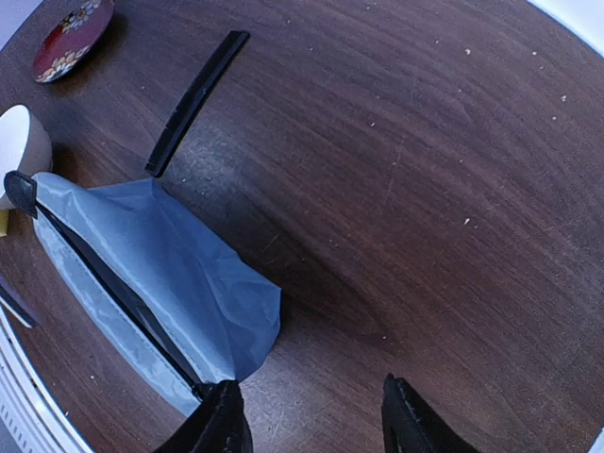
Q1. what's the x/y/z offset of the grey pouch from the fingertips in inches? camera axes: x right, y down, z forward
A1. (-2.2, -0.5, 1.8)

